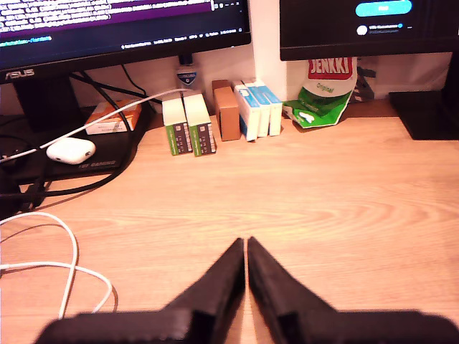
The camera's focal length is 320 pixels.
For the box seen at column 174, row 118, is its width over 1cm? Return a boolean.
True

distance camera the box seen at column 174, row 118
Approx. 46cm.

